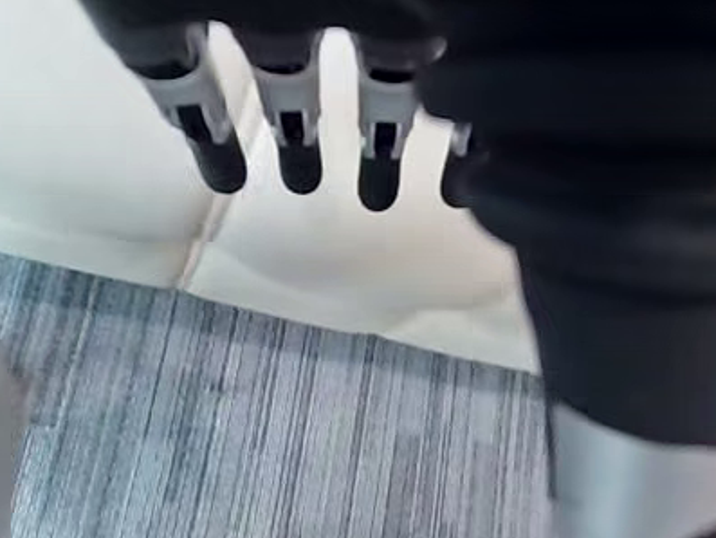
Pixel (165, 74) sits 11.2 cm from the camera.
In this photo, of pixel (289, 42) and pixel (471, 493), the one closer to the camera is pixel (289, 42).
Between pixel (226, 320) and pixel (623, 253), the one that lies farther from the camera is pixel (226, 320).
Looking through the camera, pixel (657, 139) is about 4.4 cm away.
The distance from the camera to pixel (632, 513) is 5.8 cm.
